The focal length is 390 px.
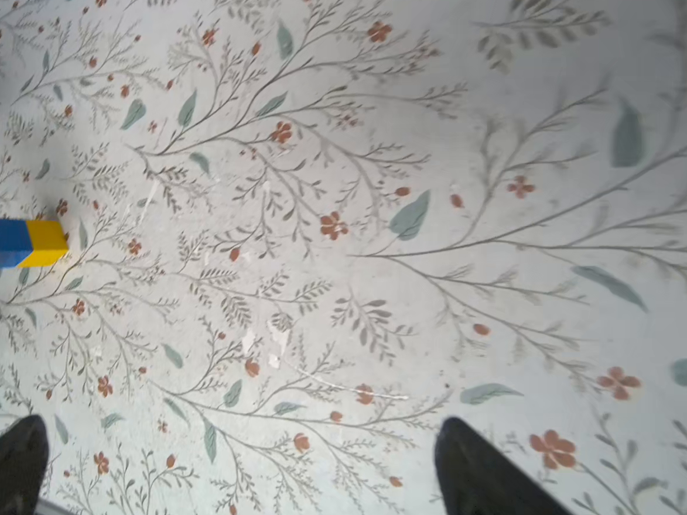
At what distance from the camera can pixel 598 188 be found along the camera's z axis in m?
0.25

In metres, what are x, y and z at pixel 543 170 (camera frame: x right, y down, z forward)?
(0.108, -0.048, 0.253)

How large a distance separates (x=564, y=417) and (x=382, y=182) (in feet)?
0.51

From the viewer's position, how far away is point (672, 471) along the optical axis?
248 mm

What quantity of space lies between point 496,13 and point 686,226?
14.3 cm

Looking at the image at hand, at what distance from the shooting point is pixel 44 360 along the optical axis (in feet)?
1.14

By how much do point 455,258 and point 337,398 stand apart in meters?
0.12

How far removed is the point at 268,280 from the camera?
0.958ft

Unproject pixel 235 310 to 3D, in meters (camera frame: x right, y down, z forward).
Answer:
(-0.085, 0.038, 0.299)

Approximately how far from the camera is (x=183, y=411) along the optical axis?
312 millimetres

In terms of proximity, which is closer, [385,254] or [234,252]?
[385,254]

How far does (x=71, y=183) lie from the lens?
337mm

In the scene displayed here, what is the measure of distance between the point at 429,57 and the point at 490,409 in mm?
202

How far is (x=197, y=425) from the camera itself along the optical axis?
1.015ft

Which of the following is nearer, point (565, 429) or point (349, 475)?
point (565, 429)

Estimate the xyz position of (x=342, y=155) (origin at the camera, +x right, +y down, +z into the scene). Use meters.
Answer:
(-0.002, -0.066, 0.277)

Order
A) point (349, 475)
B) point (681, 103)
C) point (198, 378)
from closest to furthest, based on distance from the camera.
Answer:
point (681, 103) → point (349, 475) → point (198, 378)

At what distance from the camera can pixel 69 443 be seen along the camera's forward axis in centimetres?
34.2

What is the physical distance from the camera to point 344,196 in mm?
278

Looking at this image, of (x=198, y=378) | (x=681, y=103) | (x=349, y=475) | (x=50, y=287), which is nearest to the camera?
(x=681, y=103)

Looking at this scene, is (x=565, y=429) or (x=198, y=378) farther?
(x=198, y=378)

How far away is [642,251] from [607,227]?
0.057 feet

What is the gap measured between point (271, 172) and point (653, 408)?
24.2cm
